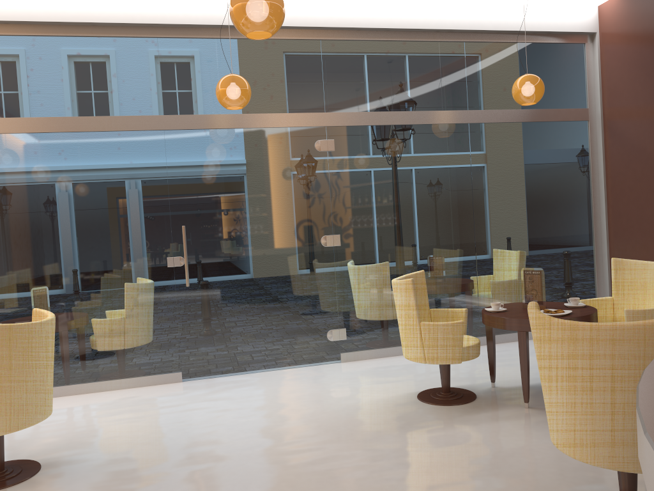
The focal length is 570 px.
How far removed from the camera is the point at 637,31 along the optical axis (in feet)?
19.8

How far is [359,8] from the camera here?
5.91 metres

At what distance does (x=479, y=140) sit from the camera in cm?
635

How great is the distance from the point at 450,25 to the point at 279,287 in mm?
3371

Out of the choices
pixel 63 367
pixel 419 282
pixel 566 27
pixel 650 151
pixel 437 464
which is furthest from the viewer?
pixel 566 27

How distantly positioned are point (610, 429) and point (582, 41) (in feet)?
18.3

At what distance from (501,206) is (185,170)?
3.49 m

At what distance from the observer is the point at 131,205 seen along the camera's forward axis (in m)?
5.50

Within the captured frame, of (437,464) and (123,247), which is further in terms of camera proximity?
(123,247)

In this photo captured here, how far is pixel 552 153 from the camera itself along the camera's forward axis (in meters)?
6.57

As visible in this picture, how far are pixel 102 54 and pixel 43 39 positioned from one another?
1.72ft

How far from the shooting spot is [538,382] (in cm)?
487

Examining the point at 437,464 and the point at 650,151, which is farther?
the point at 650,151

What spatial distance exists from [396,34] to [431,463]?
447cm

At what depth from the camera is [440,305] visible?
6.28 meters

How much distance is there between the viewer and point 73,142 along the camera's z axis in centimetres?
537

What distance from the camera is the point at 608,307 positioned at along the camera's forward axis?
16.3 feet

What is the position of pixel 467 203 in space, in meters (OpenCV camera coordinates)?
(1.57, -0.47, 6.33)

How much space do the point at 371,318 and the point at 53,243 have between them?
10.7 feet

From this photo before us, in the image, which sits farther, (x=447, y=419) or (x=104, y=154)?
(x=104, y=154)

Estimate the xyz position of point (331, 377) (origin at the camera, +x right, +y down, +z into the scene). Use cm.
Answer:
(4, 127, 546)

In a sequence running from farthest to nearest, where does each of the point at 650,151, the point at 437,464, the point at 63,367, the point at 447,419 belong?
the point at 650,151, the point at 63,367, the point at 447,419, the point at 437,464

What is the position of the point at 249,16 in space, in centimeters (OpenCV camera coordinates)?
(-40, -118, 292)
